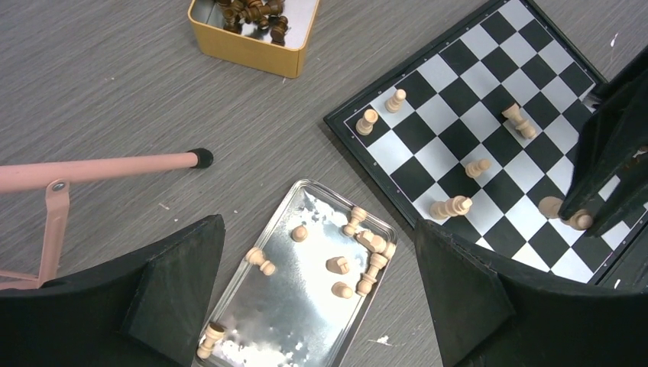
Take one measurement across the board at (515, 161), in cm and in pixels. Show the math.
Physical span ≈ 30.4 cm
Opposite edges: (422, 49), (604, 269)
Apparent span = sqrt((604 - 422)^2 + (269 - 49)^2) = 286 px
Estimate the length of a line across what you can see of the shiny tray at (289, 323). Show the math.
Physical span ≈ 12.8 cm
Opposite edges: (241, 263), (358, 329)
Apparent span = sqrt((358 - 241)^2 + (329 - 263)^2) = 134 px
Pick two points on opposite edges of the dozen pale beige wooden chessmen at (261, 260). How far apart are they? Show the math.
Physical span ≈ 3.0 cm
Opposite edges: (248, 251), (275, 270)
Apparent span = sqrt((275 - 248)^2 + (270 - 251)^2) = 33 px
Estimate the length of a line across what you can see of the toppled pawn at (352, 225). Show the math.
Physical span ≈ 2.9 cm
Opposite edges: (348, 236), (361, 209)
Apparent span = sqrt((361 - 348)^2 + (236 - 209)^2) = 30 px
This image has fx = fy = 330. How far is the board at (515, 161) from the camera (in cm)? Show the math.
Distance from the camera = focal length * physical span / apparent span = 330 * 30.4 / 286 = 35.1 cm
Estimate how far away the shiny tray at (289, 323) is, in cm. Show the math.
Distance from the camera = focal length * physical span / apparent span = 330 * 12.8 / 134 = 31.5 cm
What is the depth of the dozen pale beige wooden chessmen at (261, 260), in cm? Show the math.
Distance from the camera = focal length * physical span / apparent span = 330 * 3.0 / 33 = 30.0 cm
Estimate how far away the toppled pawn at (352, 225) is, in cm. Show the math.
Distance from the camera = focal length * physical span / apparent span = 330 * 2.9 / 30 = 31.9 cm
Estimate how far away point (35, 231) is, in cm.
29.6
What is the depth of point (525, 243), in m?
0.336
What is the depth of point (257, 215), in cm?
32.6
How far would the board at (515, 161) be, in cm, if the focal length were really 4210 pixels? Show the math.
Distance from the camera = focal length * physical span / apparent span = 4210 * 30.4 / 286 = 447.5 cm
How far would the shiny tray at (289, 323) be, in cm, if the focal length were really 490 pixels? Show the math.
Distance from the camera = focal length * physical span / apparent span = 490 * 12.8 / 134 = 46.8 cm
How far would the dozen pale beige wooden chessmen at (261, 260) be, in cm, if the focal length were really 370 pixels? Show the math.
Distance from the camera = focal length * physical span / apparent span = 370 * 3.0 / 33 = 33.6 cm
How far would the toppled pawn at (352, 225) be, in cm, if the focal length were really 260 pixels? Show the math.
Distance from the camera = focal length * physical span / apparent span = 260 * 2.9 / 30 = 25.1 cm
